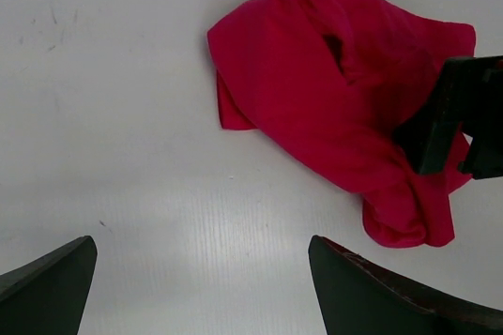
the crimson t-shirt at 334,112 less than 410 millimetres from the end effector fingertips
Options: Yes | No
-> Yes
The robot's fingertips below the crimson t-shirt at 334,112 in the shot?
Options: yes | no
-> yes
